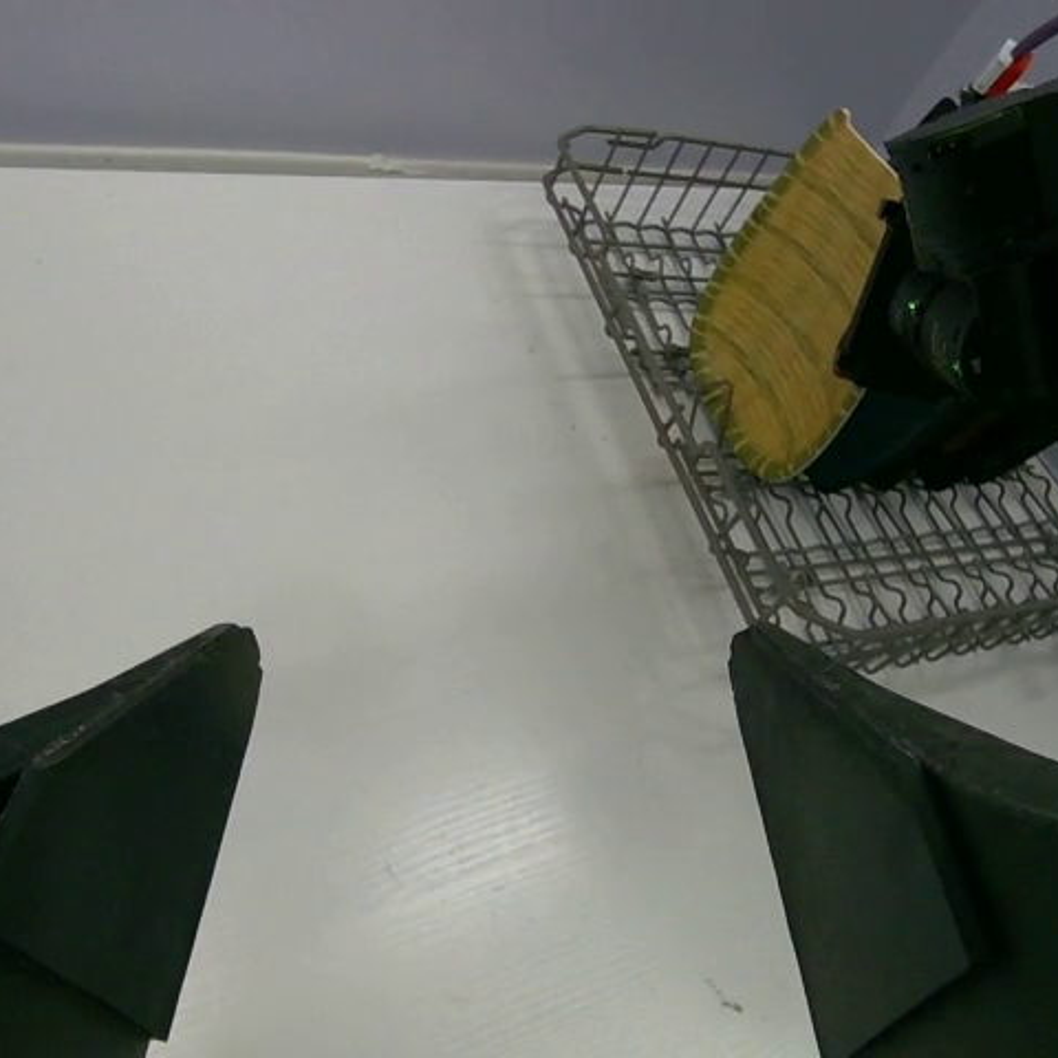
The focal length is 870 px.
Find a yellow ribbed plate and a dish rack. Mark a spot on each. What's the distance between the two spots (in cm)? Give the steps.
Yellow ribbed plate: pixel (794, 298), depth ≈ 55.4 cm
Dish rack: pixel (876, 585), depth ≈ 60.6 cm
Difference across the image ≈ 20.1 cm
Depth difference = 60.6 - 55.4 = 5.2 cm
Total distance = sqrt(difference across the image^2 + depth difference^2) = sqrt(20.1^2 + 5.2^2) = 20.8 cm
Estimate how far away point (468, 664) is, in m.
0.476
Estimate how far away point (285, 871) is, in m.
0.389
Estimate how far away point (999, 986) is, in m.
0.069
